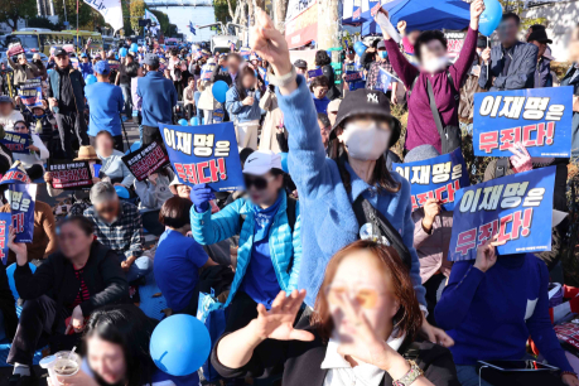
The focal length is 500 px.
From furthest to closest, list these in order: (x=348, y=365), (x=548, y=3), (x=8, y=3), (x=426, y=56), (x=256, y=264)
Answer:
1. (x=8, y=3)
2. (x=548, y=3)
3. (x=426, y=56)
4. (x=256, y=264)
5. (x=348, y=365)

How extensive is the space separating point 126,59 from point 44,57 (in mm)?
12089

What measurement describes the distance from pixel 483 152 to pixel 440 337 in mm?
1711

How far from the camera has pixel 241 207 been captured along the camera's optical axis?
302 cm

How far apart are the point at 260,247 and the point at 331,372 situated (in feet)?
4.37

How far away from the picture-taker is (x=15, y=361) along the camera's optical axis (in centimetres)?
335

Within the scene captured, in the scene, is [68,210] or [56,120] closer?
[68,210]

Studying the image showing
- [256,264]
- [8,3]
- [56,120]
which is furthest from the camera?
[8,3]

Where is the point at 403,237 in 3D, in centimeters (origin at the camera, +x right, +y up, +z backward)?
(51, -20, -229)

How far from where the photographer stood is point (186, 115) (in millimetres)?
12918

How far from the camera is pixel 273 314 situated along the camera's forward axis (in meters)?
1.54

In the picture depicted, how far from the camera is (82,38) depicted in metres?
41.0

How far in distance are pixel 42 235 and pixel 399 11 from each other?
28.9ft

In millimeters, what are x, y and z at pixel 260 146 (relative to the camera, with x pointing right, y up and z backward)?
(-409, 635, -7057)

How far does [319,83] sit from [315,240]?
504cm

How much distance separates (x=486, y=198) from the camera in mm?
2638

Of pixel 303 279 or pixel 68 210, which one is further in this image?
pixel 68 210

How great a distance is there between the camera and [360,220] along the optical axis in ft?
6.97

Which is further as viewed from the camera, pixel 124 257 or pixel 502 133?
pixel 124 257

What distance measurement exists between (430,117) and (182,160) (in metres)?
2.09

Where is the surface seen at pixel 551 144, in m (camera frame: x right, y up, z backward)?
(1.56, 0.29, -3.08)

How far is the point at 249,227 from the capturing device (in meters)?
2.98

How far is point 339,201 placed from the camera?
2072 millimetres
